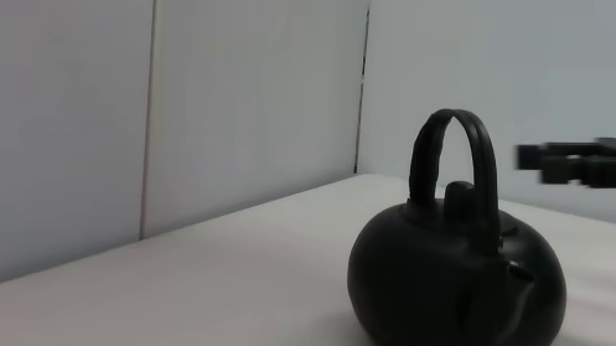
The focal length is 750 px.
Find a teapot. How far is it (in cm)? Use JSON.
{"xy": [456, 285], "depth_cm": 41.4}
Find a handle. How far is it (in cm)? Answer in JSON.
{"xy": [423, 176], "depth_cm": 47.8}
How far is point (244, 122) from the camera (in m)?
0.780
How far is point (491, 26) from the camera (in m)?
0.899
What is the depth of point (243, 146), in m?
0.783
